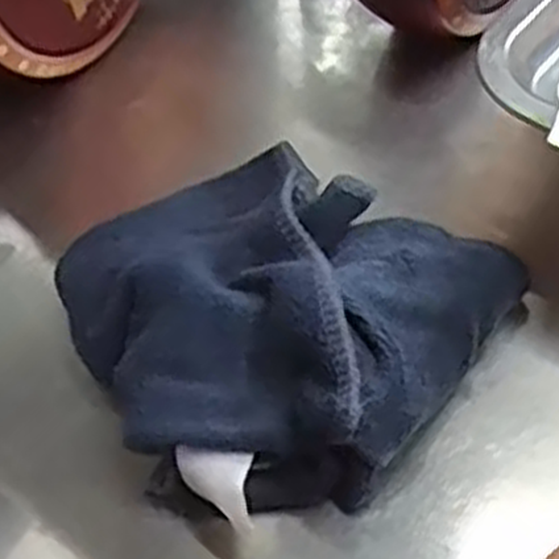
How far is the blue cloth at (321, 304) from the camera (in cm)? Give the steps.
Edges: (81, 235), (435, 415)
Actual size ≈ 14.4 cm
Size in the image = √((435 - 81)² + (415 - 235)²) = 397 px
Focal length ≈ 990 px
Depth = focal length × actual size / size in the image = 990 × 14.4 / 397 = 35.9 cm
